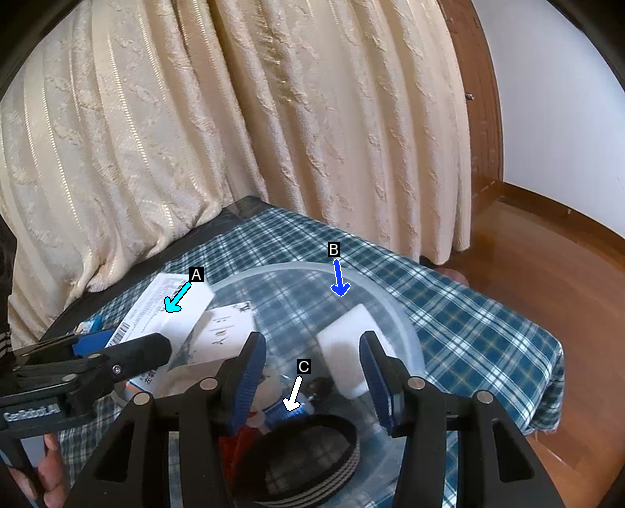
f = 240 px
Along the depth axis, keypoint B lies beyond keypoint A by 10.3 centimetres.
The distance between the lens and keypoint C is 12.9 centimetres.
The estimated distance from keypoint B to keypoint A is 15.3 centimetres.
